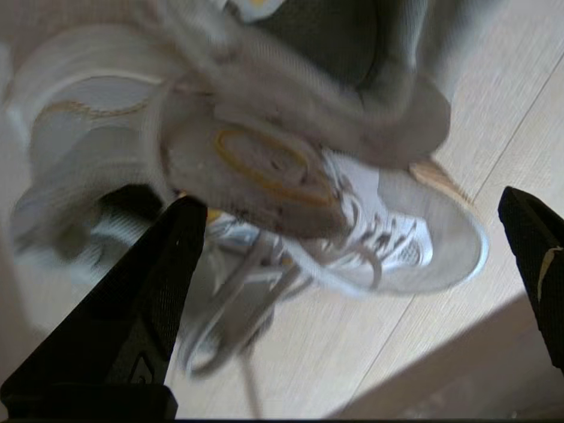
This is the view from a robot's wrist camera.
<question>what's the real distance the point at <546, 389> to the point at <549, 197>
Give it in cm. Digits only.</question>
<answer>33.3</answer>
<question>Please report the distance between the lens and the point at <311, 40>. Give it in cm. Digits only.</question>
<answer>21.2</answer>
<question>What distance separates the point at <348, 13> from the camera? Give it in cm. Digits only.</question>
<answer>20.7</answer>
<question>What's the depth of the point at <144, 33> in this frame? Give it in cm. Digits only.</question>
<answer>20.2</answer>
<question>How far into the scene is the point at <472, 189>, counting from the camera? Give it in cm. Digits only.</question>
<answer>29.5</answer>
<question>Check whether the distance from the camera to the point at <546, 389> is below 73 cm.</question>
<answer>Yes.</answer>
